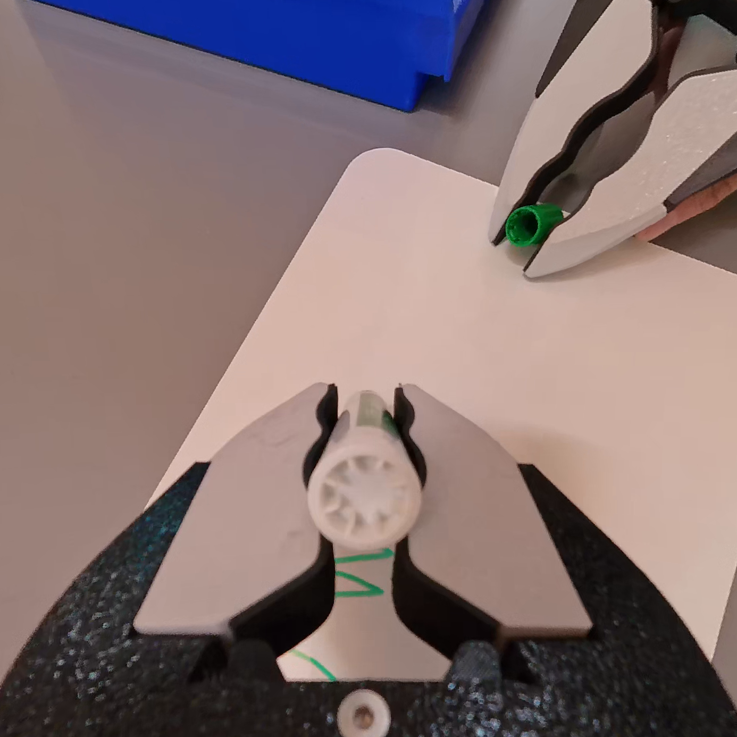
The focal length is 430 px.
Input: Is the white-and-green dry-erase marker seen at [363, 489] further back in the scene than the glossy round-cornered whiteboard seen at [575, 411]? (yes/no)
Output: No
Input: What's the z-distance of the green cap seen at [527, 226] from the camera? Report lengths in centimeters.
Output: 20.8 centimeters, roughly.
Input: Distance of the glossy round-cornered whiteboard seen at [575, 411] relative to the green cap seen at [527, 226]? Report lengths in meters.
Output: Approximately 0.087 meters.
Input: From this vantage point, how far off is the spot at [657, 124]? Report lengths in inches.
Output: 6.7 inches.
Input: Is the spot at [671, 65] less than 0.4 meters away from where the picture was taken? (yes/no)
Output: Yes
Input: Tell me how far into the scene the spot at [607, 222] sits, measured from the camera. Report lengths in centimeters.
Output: The camera is 18.2 centimeters from the spot at [607, 222].
